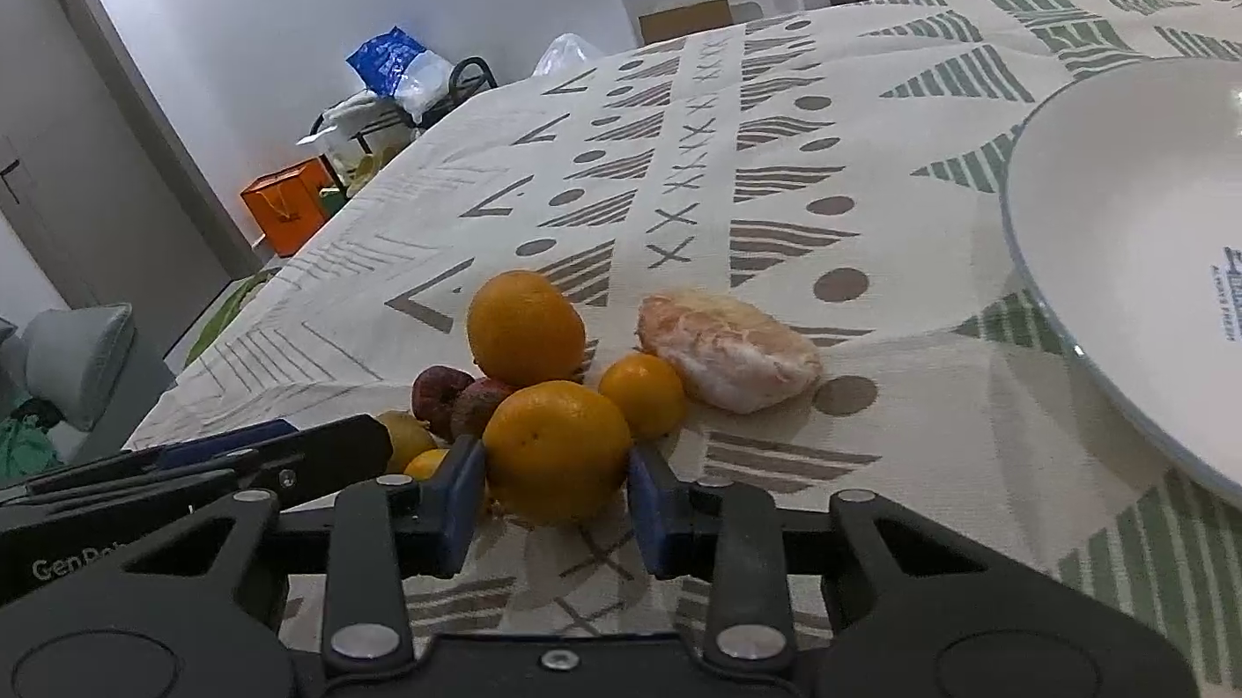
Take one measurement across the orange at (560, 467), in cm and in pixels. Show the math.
True size: about 3.1 cm
Endpoints: (550, 382), (568, 524)
Size in pixels = sqrt((568 - 550)^2 + (524 - 382)^2) = 143 px
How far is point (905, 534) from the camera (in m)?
0.076
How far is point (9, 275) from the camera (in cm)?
173.0
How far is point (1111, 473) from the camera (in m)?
0.111
